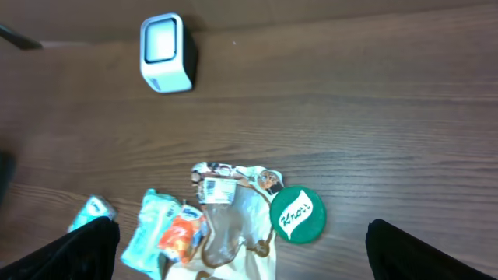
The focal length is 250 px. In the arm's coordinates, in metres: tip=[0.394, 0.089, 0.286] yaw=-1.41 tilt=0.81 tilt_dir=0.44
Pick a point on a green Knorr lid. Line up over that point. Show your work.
Green Knorr lid: pixel (296, 214)
Going straight down, the gripper lands at: (298, 229)
Gap right in the picture ≈ 0.000 m
Gap up in the picture ≈ 0.016 m
Picture right, in the arm's axes = (cos(yaw), sin(yaw)) = (cos(-1.41), sin(-1.41)) = (0.160, -0.987)
Picture up, in the arm's axes = (-sin(yaw), cos(yaw)) = (0.987, 0.160)
Move = gap right * picture right + gap up * picture up = 0.000 * (0.160, -0.987) + 0.016 * (0.987, 0.160) = (0.016, 0.003) m
Target = tip + move = (0.394, 0.089) + (0.016, 0.003) = (0.410, 0.092) m
Length of the move = sqrt(0.016^2 + 0.003^2) = 0.016 m
Already lined up (within 0.02 m)? 0.016 < 0.02, so yes
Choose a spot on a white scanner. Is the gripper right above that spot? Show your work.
White scanner: pixel (166, 52)
Going straight down, the gripper lands at: (298, 229)
Gap right in the picture ≈ -0.220 m
Gap up in the picture ≈ 0.302 m
Picture right, in the arm's axes = (cos(yaw), sin(yaw)) = (cos(-1.41), sin(-1.41)) = (0.160, -0.987)
Picture up, in the arm's axes = (-sin(yaw), cos(yaw)) = (0.987, 0.160)
Move = gap right * picture right + gap up * picture up = -0.220 * (0.160, -0.987) + 0.302 * (0.987, 0.160) = (0.263, 0.265) m
Target = tip + move = (0.394, 0.089) + (0.263, 0.265) = (0.657, 0.354) m
Length of the move = sqrt(0.263^2 + 0.265^2) = 0.373 m
Lined up (within 0.02 m)? 0.373 >= 0.02, so no
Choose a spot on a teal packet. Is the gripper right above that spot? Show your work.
Teal packet: pixel (155, 226)
Going straight down, the gripper lands at: (298, 229)
Gap right in the picture ≈ -0.232 m
Gap up in the picture ≈ 0.002 m
Picture right, in the arm's axes = (cos(yaw), sin(yaw)) = (cos(-1.41), sin(-1.41)) = (0.160, -0.987)
Picture up, in the arm's axes = (-sin(yaw), cos(yaw)) = (0.987, 0.160)
Move = gap right * picture right + gap up * picture up = -0.232 * (0.160, -0.987) + 0.002 * (0.987, 0.160) = (-0.035, 0.229) m
Target = tip + move = (0.394, 0.089) + (-0.035, 0.229) = (0.359, 0.318) m
Length of the move = sqrt((-0.035)^2 + 0.229^2) = 0.232 m
Lined up (within 0.02 m)? 0.232 >= 0.02, so no
